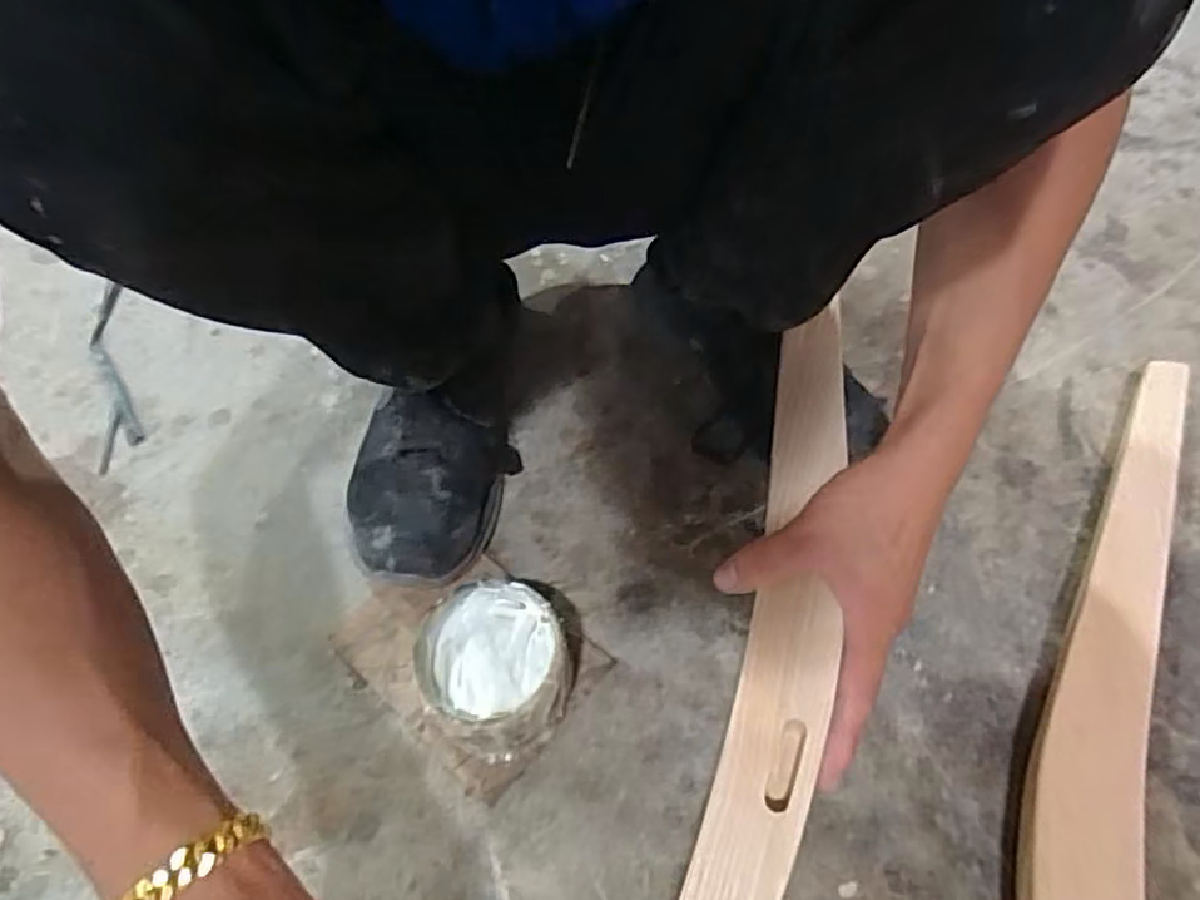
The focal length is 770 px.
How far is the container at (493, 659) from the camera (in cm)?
42.6
